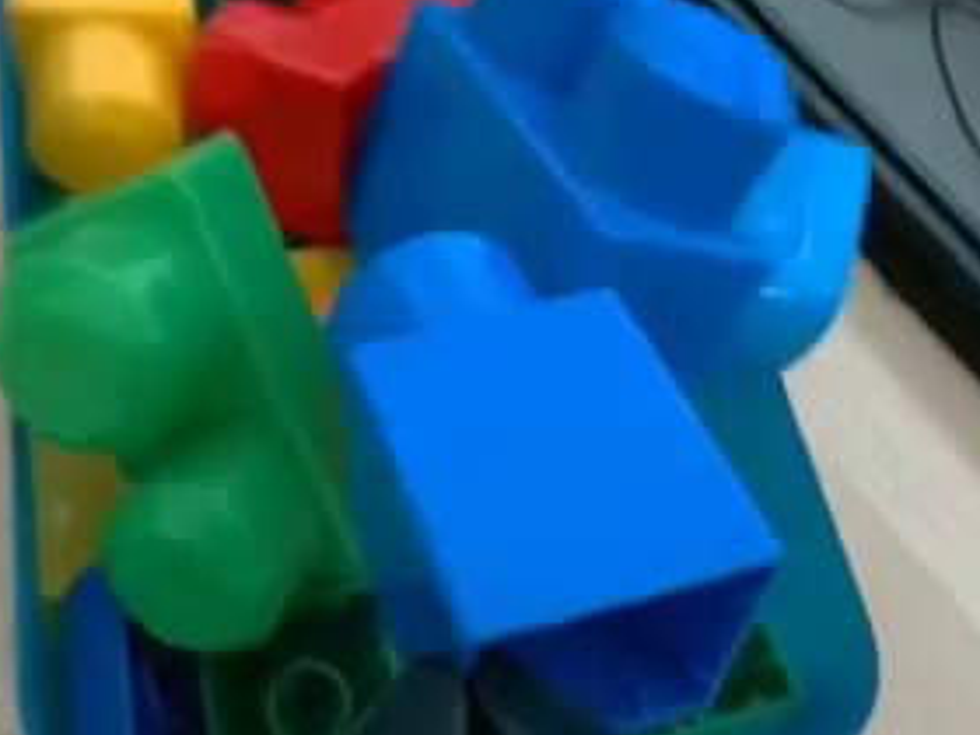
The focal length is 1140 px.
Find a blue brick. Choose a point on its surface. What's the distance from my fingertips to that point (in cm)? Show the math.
Where the fingertips would meet: pixel (454, 697), depth ≈ 10.9 cm
Blue brick: pixel (593, 134), depth ≈ 14.8 cm
Ahead = object depth - fingertip depth = 14.8 - 10.9 = 3.9 cm
Right of the fingertips ≈ 2.2 cm
Down from the fingertips ≈ -6.7 cm
Straight-line distance = sqrt(ahead^2 + right^2 + down^2) = sqrt(3.9^2 + 2.2^2 + (-6.7)^2) = 8.1 cm
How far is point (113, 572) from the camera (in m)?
0.153
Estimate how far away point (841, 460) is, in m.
0.278
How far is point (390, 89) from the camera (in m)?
0.176
